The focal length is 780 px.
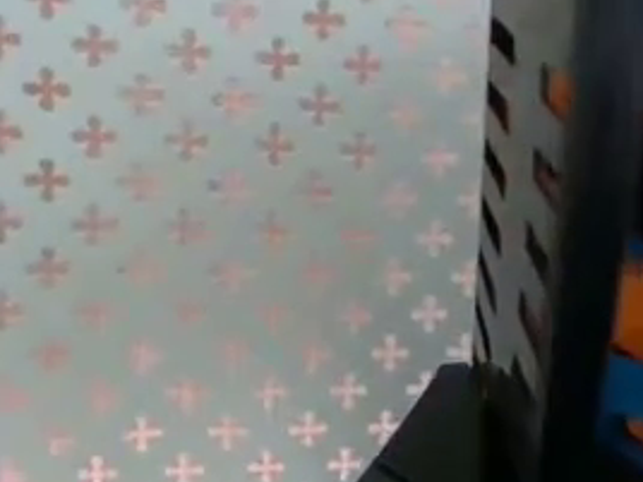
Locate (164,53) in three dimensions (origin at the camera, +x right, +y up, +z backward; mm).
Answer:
(-28, 33, -146)

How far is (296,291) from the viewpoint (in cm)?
15.3

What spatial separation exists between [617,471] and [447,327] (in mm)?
88

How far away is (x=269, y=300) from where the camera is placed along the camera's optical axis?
153 millimetres

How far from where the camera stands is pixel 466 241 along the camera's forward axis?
0.515ft

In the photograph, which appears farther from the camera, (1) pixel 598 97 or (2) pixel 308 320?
(2) pixel 308 320

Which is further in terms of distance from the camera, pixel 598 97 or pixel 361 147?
pixel 361 147

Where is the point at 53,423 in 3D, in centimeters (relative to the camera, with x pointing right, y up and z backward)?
(-4.9, -3.4, -15.0)

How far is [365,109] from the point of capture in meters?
0.152

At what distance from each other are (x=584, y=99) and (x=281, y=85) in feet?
0.327

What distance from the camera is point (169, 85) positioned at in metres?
0.146

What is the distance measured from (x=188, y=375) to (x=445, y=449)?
8.5cm

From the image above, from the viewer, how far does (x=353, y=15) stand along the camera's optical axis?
0.490ft

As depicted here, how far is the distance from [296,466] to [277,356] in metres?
0.023

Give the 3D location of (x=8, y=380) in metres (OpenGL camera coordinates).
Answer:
(-0.056, -0.026, -0.149)

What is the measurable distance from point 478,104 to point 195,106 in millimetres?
55

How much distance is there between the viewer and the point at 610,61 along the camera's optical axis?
0.053 metres

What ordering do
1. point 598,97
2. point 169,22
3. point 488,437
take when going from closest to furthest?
1. point 598,97
2. point 488,437
3. point 169,22

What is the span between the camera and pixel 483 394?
0.304ft

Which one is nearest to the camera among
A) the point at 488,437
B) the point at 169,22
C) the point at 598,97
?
the point at 598,97

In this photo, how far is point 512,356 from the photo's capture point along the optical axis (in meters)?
0.077

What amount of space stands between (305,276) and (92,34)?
5.8 centimetres

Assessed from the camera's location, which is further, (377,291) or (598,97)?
(377,291)
